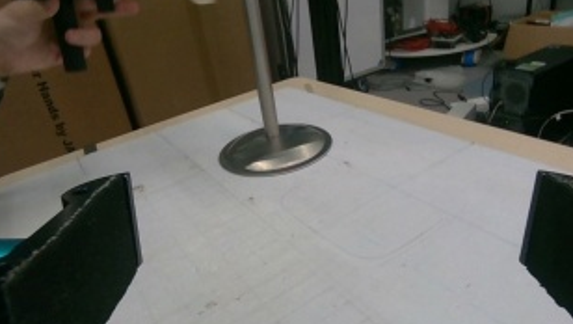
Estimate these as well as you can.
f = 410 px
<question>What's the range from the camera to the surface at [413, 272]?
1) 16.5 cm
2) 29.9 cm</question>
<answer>2)</answer>
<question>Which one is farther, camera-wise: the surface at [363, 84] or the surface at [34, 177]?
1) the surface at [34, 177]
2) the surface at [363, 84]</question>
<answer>2)</answer>
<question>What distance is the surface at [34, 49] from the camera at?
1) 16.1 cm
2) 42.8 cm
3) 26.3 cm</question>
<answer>2)</answer>
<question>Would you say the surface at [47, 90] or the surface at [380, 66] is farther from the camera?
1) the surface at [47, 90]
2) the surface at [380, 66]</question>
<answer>2)</answer>
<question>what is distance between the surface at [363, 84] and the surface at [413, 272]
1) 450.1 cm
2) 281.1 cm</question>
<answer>2)</answer>
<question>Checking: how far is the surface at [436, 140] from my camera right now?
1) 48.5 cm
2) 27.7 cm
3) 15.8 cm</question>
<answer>1)</answer>
